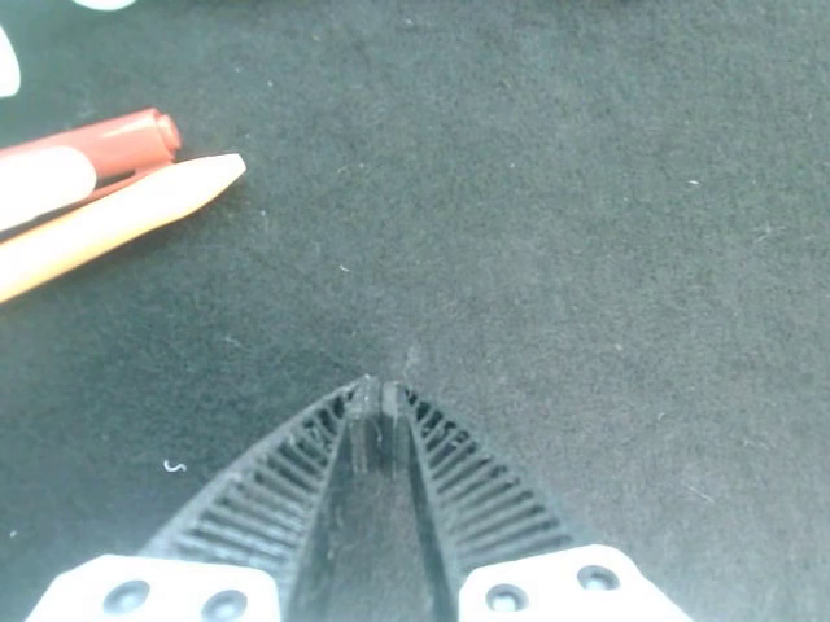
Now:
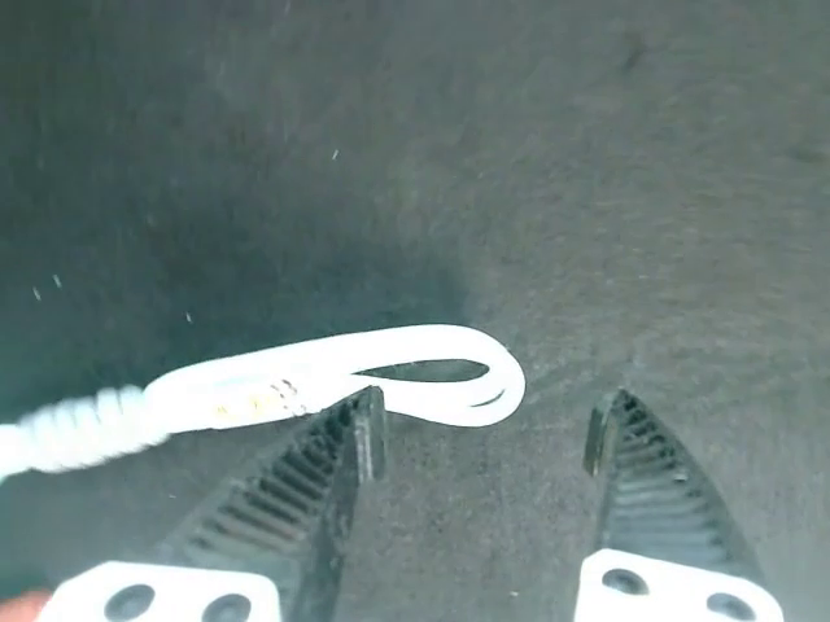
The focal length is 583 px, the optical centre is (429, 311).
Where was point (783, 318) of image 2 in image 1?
out of view
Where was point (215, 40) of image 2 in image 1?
out of view
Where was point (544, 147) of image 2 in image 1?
out of view
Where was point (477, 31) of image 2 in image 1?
out of view
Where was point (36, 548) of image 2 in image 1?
[157, 87]
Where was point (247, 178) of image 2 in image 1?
out of view
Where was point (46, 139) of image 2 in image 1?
out of view
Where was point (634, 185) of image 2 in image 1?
out of view
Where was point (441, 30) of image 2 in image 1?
out of view
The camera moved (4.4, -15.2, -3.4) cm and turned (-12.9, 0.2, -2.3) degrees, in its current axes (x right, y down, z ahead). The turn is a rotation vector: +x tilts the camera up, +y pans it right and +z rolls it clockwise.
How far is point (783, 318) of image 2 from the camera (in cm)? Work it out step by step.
Same point in image 1: out of view, so can't triangulate
Depth ≈ 17.2 cm
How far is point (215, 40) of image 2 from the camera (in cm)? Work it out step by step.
Same point in image 1: out of view, so can't triangulate
Depth ≈ 15.1 cm
